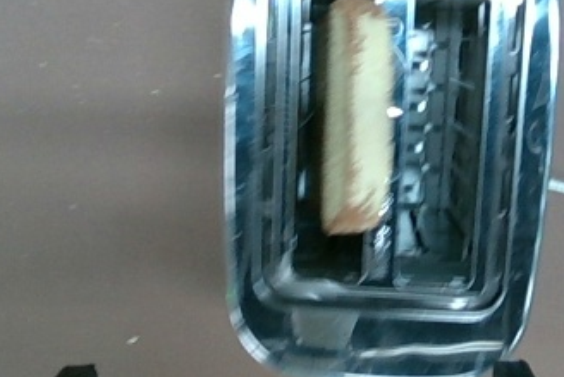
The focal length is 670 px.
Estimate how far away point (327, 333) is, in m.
0.321
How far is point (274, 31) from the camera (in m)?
0.306
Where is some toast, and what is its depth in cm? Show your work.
Position in the image: (355, 116)
Edge pixels: (323, 113), (392, 117)
Span in pixels = √((392 - 323)² + (117 - 113)²) = 69 px
Real span ≈ 3.1 cm
Distance = focal length × real span / span in pixels = 670 × 3.1 / 69 = 30.1 cm
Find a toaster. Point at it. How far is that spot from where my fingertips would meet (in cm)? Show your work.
Where the fingertips would meet: at (297, 374), depth ≈ 16.4 cm
Toaster: at (391, 162), depth ≈ 29.9 cm
Ahead = object depth - fingertip depth = 29.9 - 16.4 = 13.5 cm
Right of the fingertips ≈ 3.3 cm
Down from the fingertips ≈ -4.6 cm
Total distance = √(ahead² + right² + down²) = √(13.5² + 3.3² + (-4.6)²) = 14.6 cm
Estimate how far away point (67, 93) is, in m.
0.493
